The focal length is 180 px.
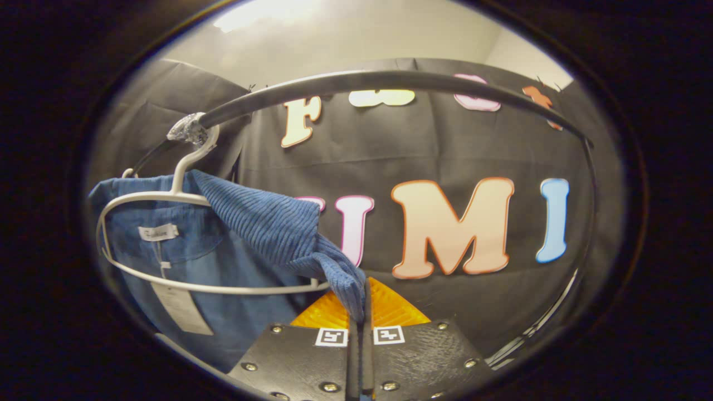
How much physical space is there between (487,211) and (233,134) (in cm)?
109.0

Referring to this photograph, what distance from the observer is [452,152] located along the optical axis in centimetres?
43.9

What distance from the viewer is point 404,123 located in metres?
0.49

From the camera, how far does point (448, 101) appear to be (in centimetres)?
44.8

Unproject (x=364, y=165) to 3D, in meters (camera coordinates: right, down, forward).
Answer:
(0.020, -0.140, 0.541)

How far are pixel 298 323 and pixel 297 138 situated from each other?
0.72 metres

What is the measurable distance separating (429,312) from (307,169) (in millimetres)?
688

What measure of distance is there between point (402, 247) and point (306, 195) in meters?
0.38

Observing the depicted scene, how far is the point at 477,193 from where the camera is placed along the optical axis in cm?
39.9

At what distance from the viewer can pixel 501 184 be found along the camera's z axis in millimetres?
371

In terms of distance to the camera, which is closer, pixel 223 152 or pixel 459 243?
pixel 459 243

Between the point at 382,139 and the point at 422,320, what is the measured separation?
1.773 feet

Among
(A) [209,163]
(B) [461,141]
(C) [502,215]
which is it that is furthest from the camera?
(A) [209,163]

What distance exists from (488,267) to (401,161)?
0.45 m

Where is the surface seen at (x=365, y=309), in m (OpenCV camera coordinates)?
(0.004, 0.072, 0.090)

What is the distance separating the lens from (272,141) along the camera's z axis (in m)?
0.70

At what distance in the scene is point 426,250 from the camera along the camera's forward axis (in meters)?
0.45

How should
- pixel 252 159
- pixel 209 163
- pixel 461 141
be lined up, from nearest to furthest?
1. pixel 461 141
2. pixel 209 163
3. pixel 252 159

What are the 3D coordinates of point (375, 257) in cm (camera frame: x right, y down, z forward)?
(5.0, 17.7, 50.3)

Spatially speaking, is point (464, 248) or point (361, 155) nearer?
point (464, 248)

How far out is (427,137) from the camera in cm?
46.7

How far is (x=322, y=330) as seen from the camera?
0.207 feet
